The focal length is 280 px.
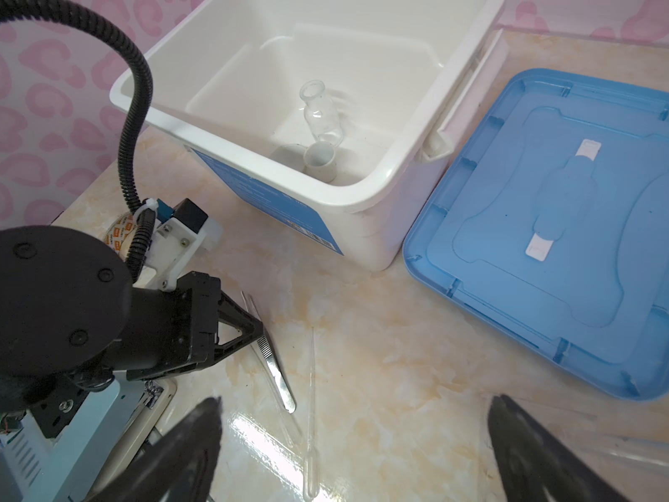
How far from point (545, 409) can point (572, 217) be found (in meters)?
0.18

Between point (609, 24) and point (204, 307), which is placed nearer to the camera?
point (204, 307)

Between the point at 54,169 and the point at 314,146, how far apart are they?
546 millimetres

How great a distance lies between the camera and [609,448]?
20.7cm

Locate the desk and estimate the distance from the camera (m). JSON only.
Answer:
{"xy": [389, 303], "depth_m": 0.306}

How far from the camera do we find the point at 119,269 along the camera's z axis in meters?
0.15

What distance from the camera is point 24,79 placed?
510mm

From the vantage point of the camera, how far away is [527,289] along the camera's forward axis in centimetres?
26.7

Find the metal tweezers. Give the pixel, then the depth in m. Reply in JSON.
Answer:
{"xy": [274, 370], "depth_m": 0.311}

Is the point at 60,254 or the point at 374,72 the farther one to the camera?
the point at 374,72

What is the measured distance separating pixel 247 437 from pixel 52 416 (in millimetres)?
245

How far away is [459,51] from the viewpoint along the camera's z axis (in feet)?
0.63

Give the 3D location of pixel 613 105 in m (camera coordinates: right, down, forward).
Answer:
(0.345, -0.169, 0.323)

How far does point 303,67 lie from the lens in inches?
16.20

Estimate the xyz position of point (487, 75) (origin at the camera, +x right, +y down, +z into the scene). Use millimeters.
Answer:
(103, -110, 181)

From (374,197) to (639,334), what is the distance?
26.9 centimetres

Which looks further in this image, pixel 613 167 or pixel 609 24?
pixel 609 24

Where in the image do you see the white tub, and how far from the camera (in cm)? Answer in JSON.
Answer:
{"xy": [368, 235], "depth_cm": 24.1}

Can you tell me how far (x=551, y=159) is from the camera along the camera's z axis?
317mm

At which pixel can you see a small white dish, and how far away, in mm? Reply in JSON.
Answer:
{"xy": [320, 161], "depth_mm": 389}

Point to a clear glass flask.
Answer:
[321,115]

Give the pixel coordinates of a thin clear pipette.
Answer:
(311, 391)

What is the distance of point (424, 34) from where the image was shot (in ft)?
0.92
